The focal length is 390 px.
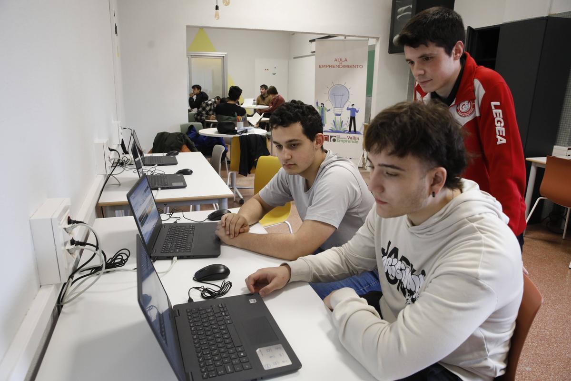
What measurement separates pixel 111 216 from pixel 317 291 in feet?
4.67

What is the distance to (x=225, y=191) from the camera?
251 cm

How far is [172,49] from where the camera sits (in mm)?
5355

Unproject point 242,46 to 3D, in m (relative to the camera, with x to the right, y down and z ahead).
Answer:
(-1.19, -4.00, 10.80)

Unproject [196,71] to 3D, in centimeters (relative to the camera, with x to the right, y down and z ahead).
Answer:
(-241, -322, 1050)

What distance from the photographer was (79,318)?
1.09 meters

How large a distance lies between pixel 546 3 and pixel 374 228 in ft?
15.0

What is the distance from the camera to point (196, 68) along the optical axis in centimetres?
1049

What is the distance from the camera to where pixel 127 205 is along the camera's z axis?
227 centimetres

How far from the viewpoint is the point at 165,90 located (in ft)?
17.8

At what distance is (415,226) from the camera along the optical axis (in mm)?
1067

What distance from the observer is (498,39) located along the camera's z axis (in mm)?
4391

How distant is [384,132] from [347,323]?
49 centimetres

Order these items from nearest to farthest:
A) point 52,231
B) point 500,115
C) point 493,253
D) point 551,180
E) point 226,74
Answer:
point 493,253 < point 52,231 < point 500,115 < point 551,180 < point 226,74

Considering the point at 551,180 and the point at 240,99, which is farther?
the point at 240,99

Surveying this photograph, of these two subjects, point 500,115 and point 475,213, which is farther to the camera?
point 500,115

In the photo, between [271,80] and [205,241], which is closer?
[205,241]

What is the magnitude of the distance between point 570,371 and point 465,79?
5.40 feet

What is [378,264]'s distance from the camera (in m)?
1.32

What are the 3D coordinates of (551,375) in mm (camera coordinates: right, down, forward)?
(1373, 955, 2002)

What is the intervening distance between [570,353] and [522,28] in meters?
3.37

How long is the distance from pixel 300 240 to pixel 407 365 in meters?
0.72

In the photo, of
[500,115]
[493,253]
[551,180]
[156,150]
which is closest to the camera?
[493,253]
